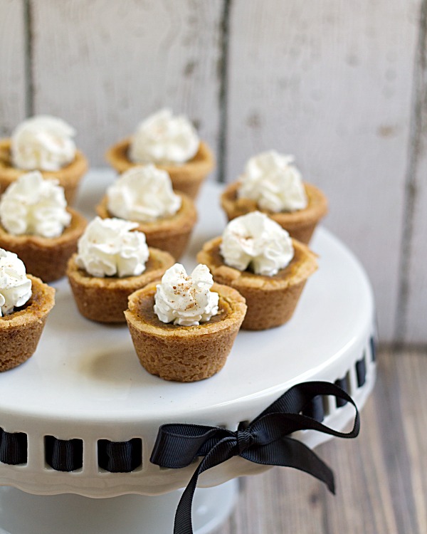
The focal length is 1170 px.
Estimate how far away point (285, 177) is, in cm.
56.5
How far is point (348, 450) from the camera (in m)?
0.66
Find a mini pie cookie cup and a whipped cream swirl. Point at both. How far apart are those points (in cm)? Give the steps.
Mini pie cookie cup: pixel (184, 340), depth ≈ 46.8 cm
Whipped cream swirl: pixel (112, 248), depth ≈ 50.4 cm
Difference across the image ≈ 4.9 cm
Depth difference = 50.4 - 46.8 = 3.6 cm
Distance = sqrt(difference across the image^2 + depth difference^2) = sqrt(4.9^2 + 3.6^2) = 6.1 cm
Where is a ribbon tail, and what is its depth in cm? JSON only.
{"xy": [292, 459], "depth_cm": 48.7}
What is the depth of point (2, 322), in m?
0.47
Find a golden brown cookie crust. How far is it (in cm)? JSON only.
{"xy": [261, 287], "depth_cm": 50.7}
